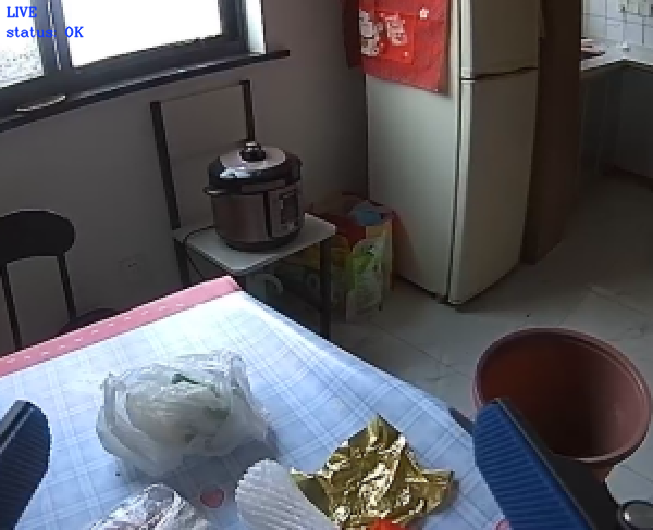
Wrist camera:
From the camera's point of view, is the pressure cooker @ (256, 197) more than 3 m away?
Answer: no
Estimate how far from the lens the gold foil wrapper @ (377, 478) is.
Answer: Somewhere near 0.50 m.
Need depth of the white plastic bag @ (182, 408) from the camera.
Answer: The white plastic bag @ (182, 408) sits about 0.51 m away.
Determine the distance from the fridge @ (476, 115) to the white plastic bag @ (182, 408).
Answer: Approximately 1.43 m.
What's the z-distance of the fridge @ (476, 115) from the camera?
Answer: The depth is 1.62 m.
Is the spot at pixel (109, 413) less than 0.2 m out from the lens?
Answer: no
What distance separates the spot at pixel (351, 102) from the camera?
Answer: The spot at pixel (351, 102) sits about 2.06 m away.
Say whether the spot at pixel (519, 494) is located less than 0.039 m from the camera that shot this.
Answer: no
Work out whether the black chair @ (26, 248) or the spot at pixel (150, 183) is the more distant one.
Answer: Probably the spot at pixel (150, 183).
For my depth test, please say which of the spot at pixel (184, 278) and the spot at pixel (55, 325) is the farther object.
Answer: It would be the spot at pixel (184, 278).
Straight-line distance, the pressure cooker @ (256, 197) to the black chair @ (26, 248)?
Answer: roughly 0.63 m
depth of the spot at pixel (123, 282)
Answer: It's 1.67 m away.
